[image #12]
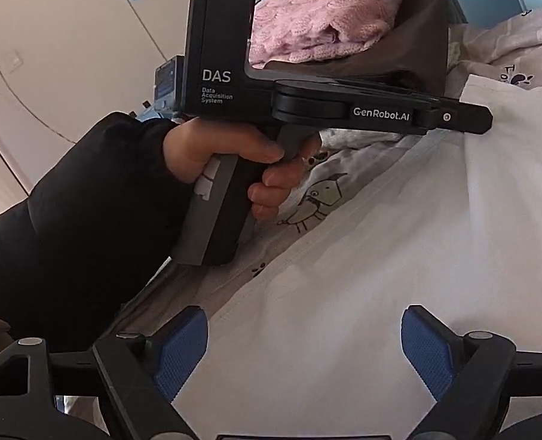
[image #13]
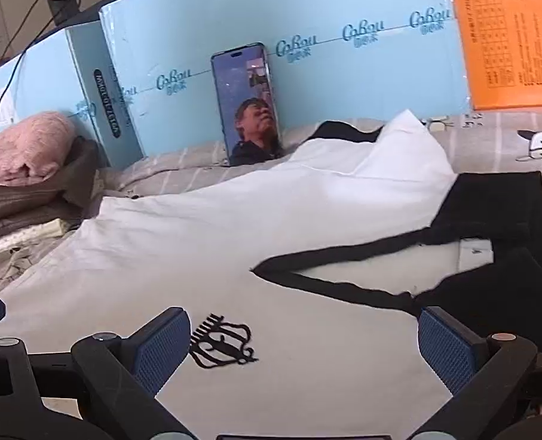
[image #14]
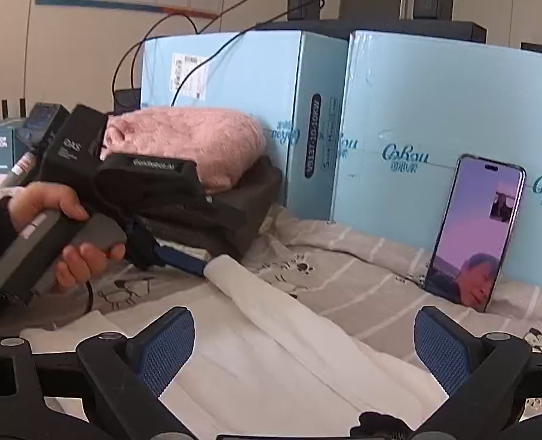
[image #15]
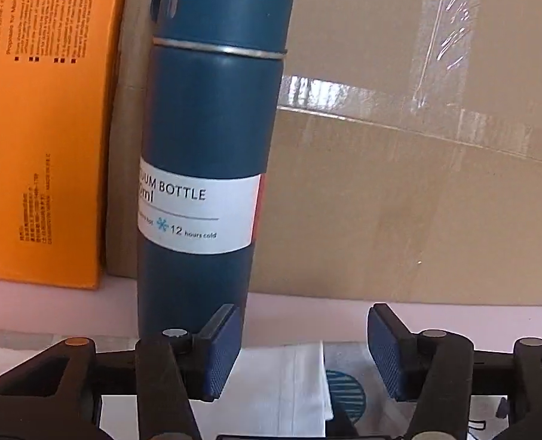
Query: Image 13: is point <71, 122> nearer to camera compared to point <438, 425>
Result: no
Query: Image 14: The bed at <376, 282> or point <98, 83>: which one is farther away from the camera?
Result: That would be point <98, 83>.
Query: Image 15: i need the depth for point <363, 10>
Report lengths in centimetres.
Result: It's roughly 23.1 centimetres from the lens.
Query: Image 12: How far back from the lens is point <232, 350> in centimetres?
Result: About 22.2 centimetres from the camera.
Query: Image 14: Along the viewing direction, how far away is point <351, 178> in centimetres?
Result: Depth: 51.2 centimetres.
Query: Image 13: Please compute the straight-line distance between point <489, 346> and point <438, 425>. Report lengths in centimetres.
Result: 3.5 centimetres or so.
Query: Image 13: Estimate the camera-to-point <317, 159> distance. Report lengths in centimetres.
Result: 44.8 centimetres or so.
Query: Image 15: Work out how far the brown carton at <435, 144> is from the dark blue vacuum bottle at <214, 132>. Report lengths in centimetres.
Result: The distance is about 15.8 centimetres.
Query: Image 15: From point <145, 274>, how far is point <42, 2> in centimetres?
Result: My estimate is 15.8 centimetres.
